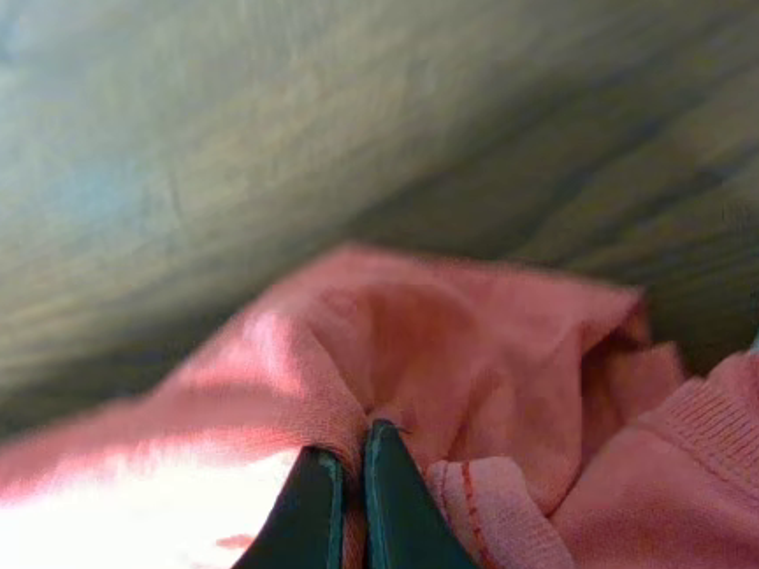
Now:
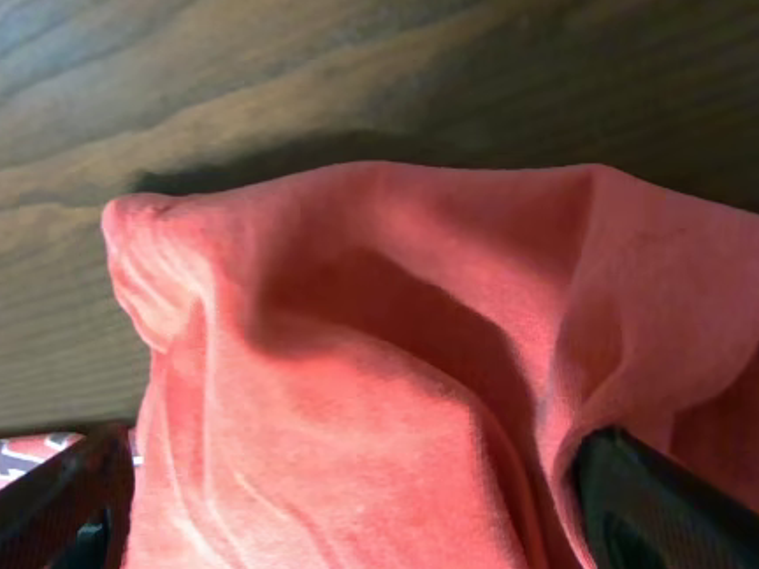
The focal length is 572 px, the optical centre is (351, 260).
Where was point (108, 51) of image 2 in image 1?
[253, 258]
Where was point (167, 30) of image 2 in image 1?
[298, 250]
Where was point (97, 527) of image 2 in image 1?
on the gripper
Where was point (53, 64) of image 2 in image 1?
[210, 262]
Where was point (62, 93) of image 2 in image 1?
[215, 282]
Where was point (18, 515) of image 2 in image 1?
on the gripper
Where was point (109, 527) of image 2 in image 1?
on the gripper
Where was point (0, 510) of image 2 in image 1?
on the gripper
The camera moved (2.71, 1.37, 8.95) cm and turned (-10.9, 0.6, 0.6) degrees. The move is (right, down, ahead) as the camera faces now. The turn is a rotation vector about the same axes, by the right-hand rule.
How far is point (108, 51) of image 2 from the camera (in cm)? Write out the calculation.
In image 1: (253, 258)
Lens distortion: small
With the camera's turn undone = (253, 258) rotated by (10.9, -0.6, -0.6) degrees = (244, 149)
Disparity in x = 244 - 108 = 136 px
Pixels from centre = 244 - 351 = -107 px
Depth = (focal length * move right - pixels from centre * move ahead) / disparity = (572 * 2.71 - (-107) * 8.95) / 136 = (1550.12 - (-957.65)) / 136 = 2507.77 / 136 = 18.4 cm
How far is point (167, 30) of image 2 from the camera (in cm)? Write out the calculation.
In image 1: (298, 250)
Lens distortion: small
With the camera's turn undone = (298, 250) rotated by (10.9, -0.6, -0.6) degrees = (290, 140)
Disparity in x = 290 - 167 = 123 px
Pixels from centre = 290 - 351 = -61 px
Depth = (focal length * move right - pixels from centre * move ahead) / disparity = (572 * 2.71 - (-61) * 8.95) / 123 = (1550.12 - (-545.95)) / 123 = 2096.07 / 123 = 17.0 cm
